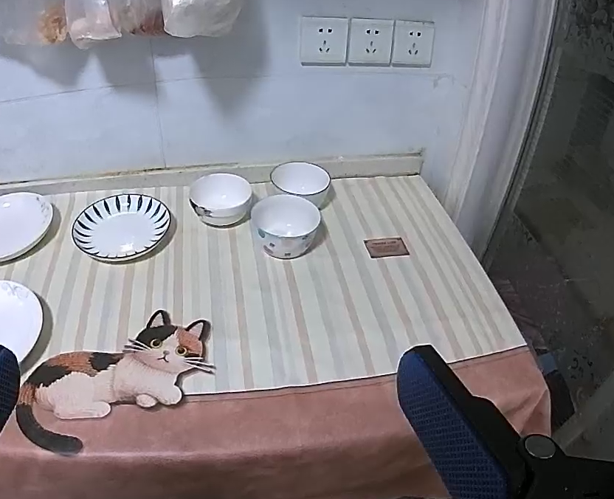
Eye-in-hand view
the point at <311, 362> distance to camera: 23.8 inches.
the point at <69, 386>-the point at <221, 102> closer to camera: The point at <69, 386>.
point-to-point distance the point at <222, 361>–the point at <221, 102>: 18.0 inches.
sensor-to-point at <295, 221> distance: 28.9 inches.
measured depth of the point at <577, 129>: 27.7 inches.
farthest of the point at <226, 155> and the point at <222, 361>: The point at <226, 155>.
